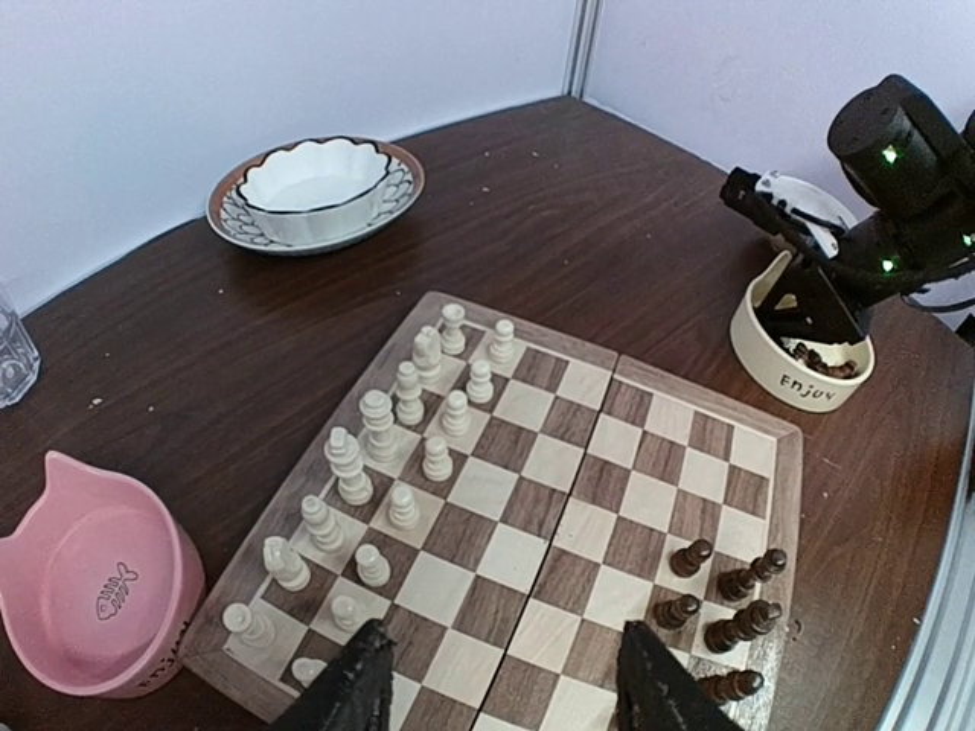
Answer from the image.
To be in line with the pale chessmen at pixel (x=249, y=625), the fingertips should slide 109 mm to the left.
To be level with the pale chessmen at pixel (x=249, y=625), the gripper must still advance 60 mm.
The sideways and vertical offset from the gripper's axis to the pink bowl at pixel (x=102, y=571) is 233 mm to the left and 105 mm down.
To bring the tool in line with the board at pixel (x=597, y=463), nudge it right.
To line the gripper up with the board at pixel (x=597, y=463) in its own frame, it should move 52 mm to the right and 74 mm down.
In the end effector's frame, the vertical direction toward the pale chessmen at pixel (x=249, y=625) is down.
